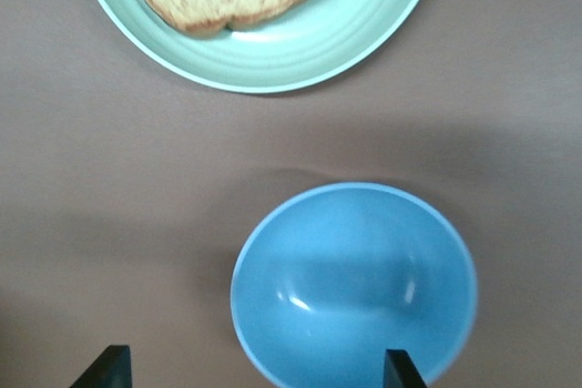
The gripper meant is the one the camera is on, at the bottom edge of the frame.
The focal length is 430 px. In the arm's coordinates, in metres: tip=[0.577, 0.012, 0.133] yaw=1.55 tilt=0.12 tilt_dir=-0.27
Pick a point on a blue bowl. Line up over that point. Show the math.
Blue bowl: at (354, 272)
Where the gripper would land: (273, 273)
Offset right in the picture ~ 0.052 m
Offset up in the picture ~ -0.005 m
Picture right, in the arm's axes = (cos(yaw), sin(yaw)) = (cos(1.55), sin(1.55)) = (0.021, 1.000)
Picture up, in the arm's axes = (-sin(yaw), cos(yaw)) = (-1.000, 0.021)
Move = offset right * picture right + offset up * picture up = 0.052 * (0.021, 1.000) + (-0.005) * (-1.000, 0.021) = (0.006, 0.052) m
Goal = tip + move = (0.577, 0.012) + (0.006, 0.052) = (0.583, 0.064) m
Distance to move = sqrt(0.006**2 + 0.052**2) = 0.052 m
Already lined up (within 0.02 m)? 0.052 >= 0.02, so no
